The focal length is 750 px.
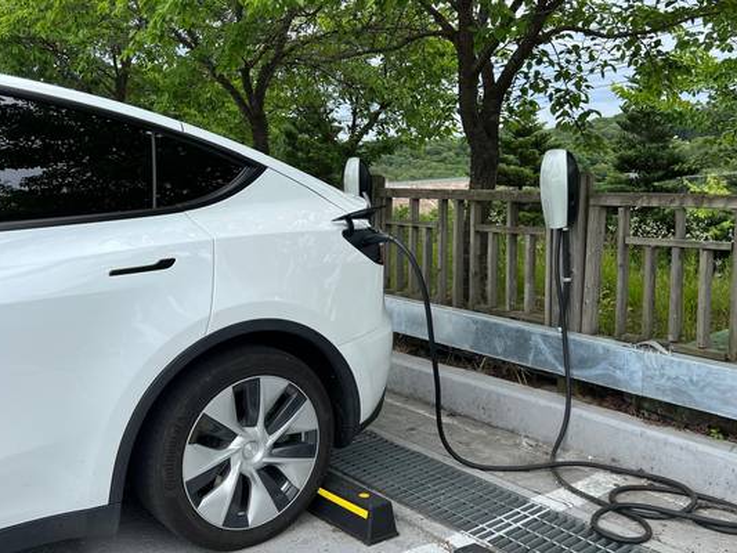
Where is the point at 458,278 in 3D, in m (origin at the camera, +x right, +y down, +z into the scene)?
(0.59, 0.01, 4.91)

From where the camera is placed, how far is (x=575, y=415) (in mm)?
3808

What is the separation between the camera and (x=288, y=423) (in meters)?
2.92

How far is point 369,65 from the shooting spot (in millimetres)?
8204

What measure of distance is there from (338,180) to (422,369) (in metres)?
11.2

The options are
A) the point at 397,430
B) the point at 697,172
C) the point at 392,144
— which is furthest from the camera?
the point at 697,172

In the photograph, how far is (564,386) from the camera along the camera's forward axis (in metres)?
4.12

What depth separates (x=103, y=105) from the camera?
268 centimetres

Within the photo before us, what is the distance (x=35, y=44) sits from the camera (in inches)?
381

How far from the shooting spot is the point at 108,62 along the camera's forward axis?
35.5 feet

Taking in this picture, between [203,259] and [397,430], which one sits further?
[397,430]

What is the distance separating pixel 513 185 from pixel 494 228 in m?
19.2

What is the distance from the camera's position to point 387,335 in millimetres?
3392

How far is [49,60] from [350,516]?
882cm

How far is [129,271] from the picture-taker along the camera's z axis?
2.51m

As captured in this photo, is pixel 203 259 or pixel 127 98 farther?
pixel 127 98

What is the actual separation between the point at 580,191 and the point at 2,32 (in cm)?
753

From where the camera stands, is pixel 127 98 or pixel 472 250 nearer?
pixel 472 250

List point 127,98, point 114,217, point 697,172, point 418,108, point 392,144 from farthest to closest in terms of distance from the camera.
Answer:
point 697,172
point 392,144
point 127,98
point 418,108
point 114,217

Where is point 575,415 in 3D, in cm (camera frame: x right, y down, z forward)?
(105, 70, 381)

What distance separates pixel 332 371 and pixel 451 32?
3404 mm

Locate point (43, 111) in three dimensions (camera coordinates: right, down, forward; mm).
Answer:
(-1096, -558, 2564)

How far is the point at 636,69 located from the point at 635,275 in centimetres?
166
